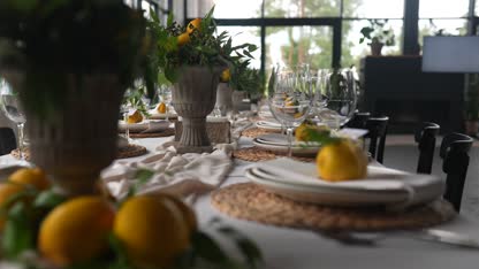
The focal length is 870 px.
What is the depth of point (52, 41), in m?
1.10
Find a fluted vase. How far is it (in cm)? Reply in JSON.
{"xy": [195, 106], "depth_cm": 216.0}
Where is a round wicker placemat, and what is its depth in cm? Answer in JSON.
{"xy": [320, 215], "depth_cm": 136.5}
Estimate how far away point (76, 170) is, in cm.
120.0
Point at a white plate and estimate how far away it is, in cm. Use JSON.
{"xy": [348, 190], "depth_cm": 136.2}
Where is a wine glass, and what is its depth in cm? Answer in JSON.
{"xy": [288, 104], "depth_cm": 192.5}
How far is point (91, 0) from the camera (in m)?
1.13
